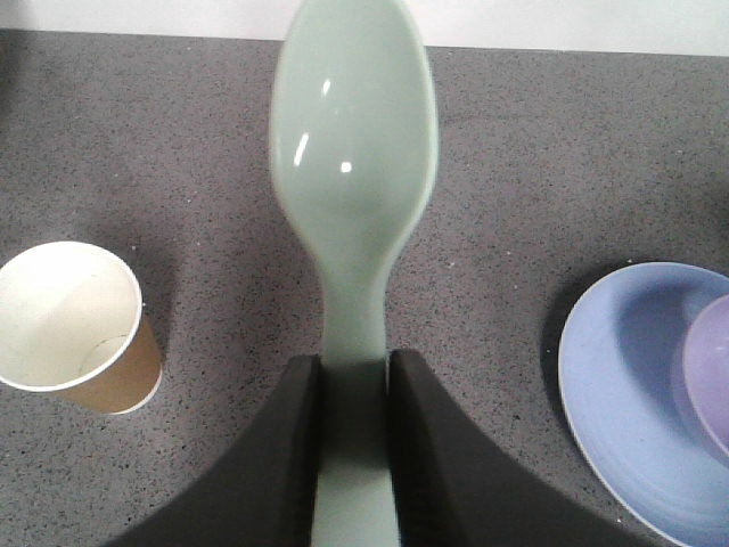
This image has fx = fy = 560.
The spot at pixel (461, 129) is how far from the camera? [m] Roughly is fine. Answer: About 0.57 m.
how far away is the spot at pixel (553, 383) from the camera in this shot
[m] Roughly is fine. Answer: About 0.45 m.
what is distance of the spot at pixel (401, 343) to the camera
[m] Roughly is fine. Answer: About 0.46 m.
Is it the spot at pixel (512, 37) or the spot at pixel (513, 422) that's farther from the camera? Answer: The spot at pixel (512, 37).
